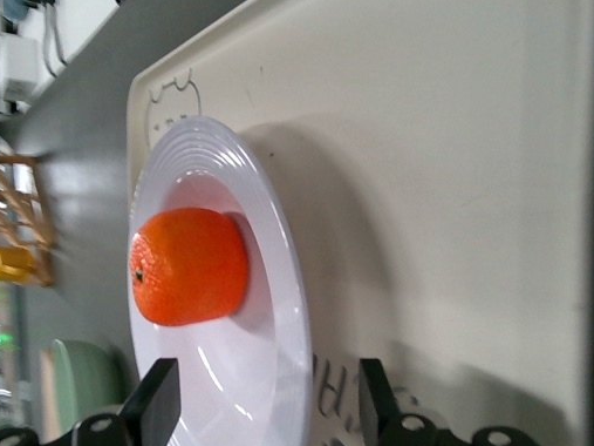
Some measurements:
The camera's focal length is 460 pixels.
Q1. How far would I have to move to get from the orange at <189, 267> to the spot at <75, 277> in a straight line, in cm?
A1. roughly 53.5 cm

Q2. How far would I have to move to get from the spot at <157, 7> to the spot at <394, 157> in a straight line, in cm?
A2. roughly 29.6 cm

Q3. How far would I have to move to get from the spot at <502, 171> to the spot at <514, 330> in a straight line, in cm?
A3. roughly 5.1 cm

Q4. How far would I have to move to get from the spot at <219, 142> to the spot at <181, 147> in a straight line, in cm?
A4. roughly 5.2 cm

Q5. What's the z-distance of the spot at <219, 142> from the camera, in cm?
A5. roughly 21.6 cm

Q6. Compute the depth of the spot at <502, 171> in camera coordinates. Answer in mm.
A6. roughly 148 mm

